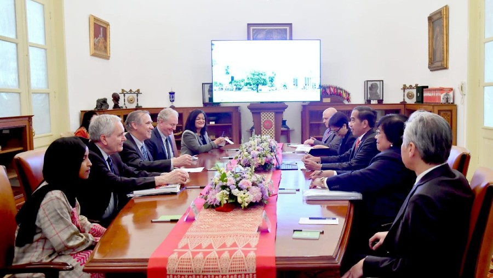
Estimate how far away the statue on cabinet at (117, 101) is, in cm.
769.5
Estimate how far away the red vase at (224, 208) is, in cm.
238.3
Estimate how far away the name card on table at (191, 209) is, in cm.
230.3
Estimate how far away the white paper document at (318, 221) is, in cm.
222.1
